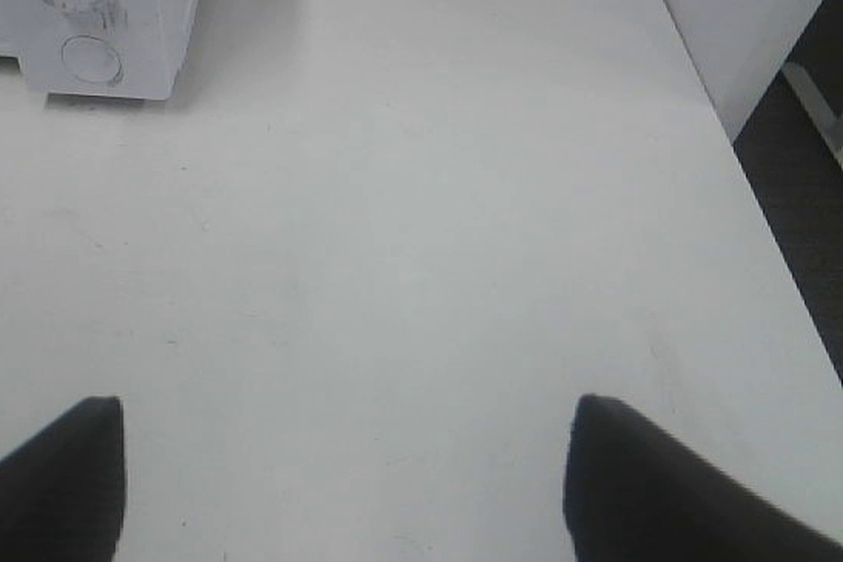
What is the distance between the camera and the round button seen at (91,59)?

Its depth is about 48.2 cm.

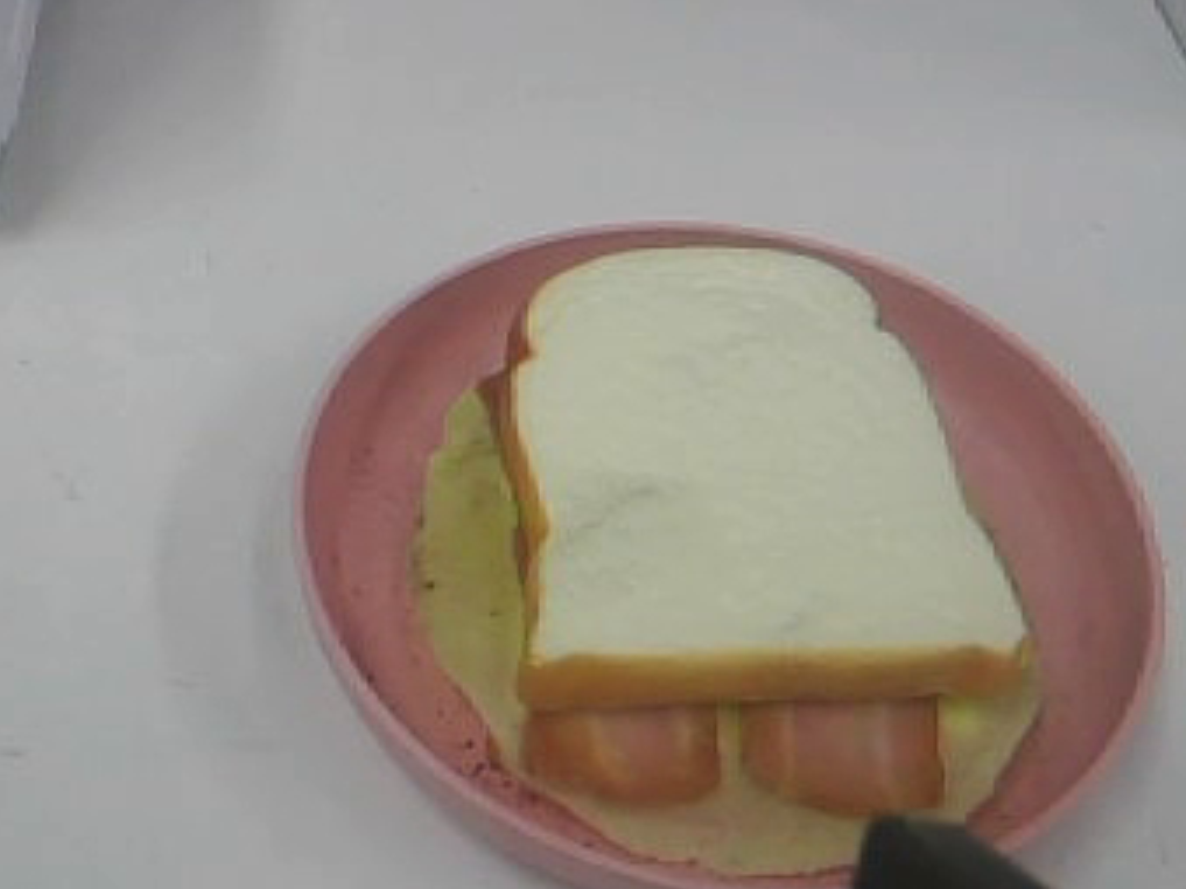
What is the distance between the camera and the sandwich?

Its depth is about 38.6 cm.

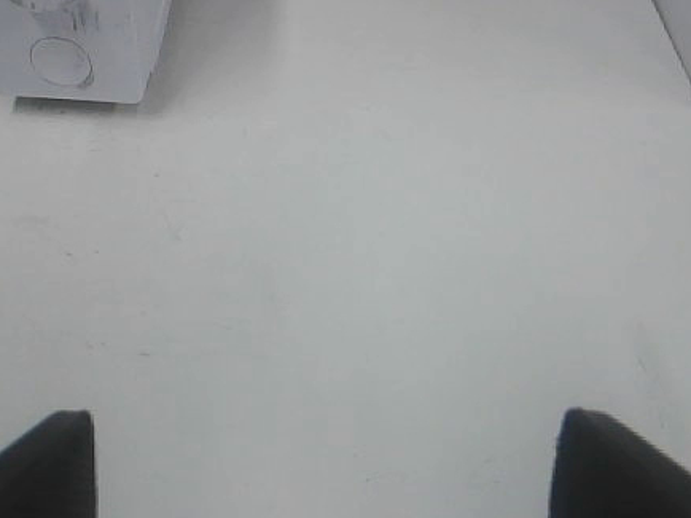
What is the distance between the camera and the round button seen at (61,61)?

Its depth is about 48.2 cm.

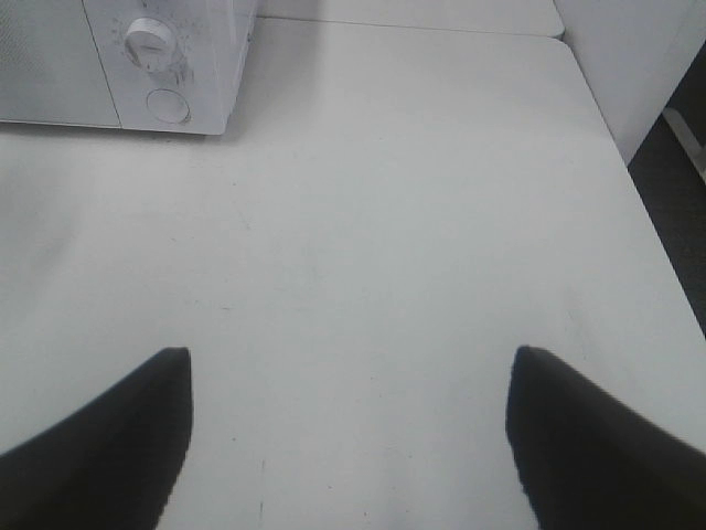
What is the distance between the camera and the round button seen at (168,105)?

Its depth is about 48.1 cm.

